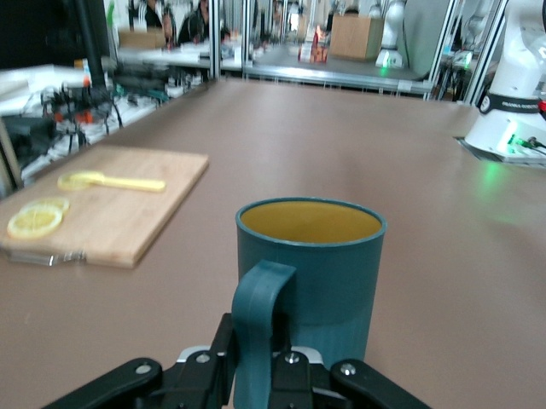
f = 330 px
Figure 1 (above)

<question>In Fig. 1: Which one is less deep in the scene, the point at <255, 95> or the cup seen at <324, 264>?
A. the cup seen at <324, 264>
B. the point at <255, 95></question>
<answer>A.</answer>
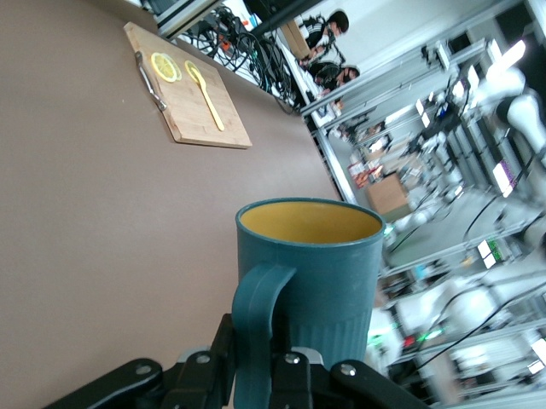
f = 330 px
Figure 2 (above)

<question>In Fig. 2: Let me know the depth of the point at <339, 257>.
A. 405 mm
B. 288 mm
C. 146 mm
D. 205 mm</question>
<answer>C.</answer>
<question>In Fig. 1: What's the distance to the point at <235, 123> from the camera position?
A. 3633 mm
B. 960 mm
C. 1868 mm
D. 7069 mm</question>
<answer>B.</answer>
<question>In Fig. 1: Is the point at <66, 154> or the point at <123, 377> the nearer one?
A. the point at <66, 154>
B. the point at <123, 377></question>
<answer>B.</answer>
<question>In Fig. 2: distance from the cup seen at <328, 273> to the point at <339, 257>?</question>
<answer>8 mm.</answer>
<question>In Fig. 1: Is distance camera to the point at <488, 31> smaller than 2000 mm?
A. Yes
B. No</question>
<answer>A.</answer>
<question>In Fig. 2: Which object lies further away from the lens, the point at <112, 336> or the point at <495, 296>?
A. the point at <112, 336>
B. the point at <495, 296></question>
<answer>B.</answer>
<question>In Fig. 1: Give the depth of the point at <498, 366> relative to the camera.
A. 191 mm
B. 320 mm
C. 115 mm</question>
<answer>B.</answer>
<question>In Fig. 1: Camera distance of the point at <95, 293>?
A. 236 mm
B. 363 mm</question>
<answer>B.</answer>
